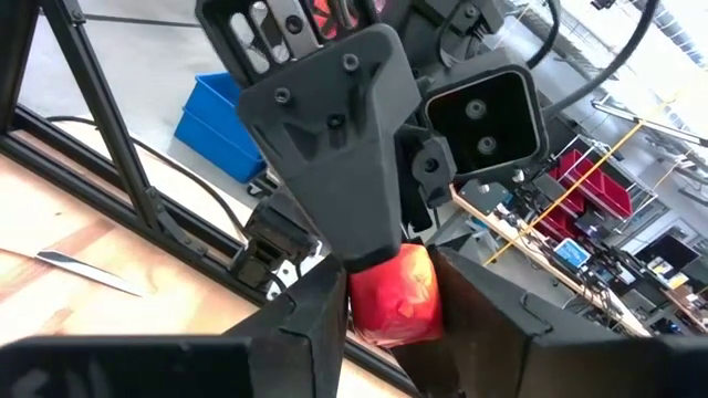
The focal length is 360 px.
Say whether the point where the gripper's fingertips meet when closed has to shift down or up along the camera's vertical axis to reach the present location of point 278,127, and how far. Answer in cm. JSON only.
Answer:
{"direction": "up", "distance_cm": 4.2}

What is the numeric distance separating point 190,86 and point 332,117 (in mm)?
3168

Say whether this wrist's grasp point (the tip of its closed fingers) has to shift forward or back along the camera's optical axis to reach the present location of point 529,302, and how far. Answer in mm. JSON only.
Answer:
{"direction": "back", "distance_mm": 40}

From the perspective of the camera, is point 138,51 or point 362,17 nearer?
point 362,17

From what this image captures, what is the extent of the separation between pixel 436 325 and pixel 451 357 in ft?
0.043

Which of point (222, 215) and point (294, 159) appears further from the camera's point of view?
point (222, 215)

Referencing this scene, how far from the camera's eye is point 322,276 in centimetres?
8.2

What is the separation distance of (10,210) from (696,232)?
6341 millimetres

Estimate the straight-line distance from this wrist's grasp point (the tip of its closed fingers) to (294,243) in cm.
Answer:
34.2

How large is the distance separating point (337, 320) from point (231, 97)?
2.361 meters

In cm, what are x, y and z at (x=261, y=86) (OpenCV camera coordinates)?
(-3.0, -3.7, 11.4)

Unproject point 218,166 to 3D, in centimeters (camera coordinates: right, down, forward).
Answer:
(-84.9, -21.1, 220.3)

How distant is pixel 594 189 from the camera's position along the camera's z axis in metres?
4.554

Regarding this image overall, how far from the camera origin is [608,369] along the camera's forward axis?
4.2 centimetres

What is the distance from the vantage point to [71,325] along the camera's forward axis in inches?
13.19

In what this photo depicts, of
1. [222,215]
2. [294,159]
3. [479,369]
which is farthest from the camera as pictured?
[222,215]

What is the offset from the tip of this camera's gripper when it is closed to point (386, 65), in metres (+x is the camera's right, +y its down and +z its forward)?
(-0.001, -0.061, 0.002)

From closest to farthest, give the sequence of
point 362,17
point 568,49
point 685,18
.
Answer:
1. point 362,17
2. point 685,18
3. point 568,49

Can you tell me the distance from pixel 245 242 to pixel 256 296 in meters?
0.100

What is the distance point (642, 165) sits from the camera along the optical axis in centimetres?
460.3

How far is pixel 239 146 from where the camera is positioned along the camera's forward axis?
6.933ft

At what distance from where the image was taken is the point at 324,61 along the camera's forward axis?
0.371ft

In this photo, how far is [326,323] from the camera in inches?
2.74

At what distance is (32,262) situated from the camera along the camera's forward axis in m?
0.355

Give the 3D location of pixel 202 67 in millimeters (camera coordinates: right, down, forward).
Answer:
(-1421, -1234, 3300)

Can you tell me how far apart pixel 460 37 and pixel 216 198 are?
50.3 centimetres

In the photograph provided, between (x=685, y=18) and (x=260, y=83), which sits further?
(x=685, y=18)
